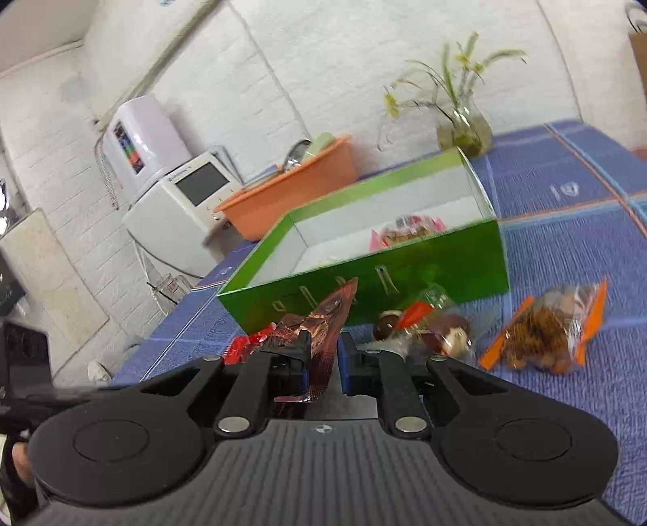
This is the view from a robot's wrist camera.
Of the two, the green box @ (404, 279) and the point at (500, 208), the farther is the point at (500, 208).
The depth gap between the point at (557, 295) and the farther point at (311, 126) is 24 in.
Relative to the orange-edged bag @ (542, 332), the point at (126, 229) is further back by 35 in.
In camera coordinates, the point at (350, 141) has a depth of 28 in.
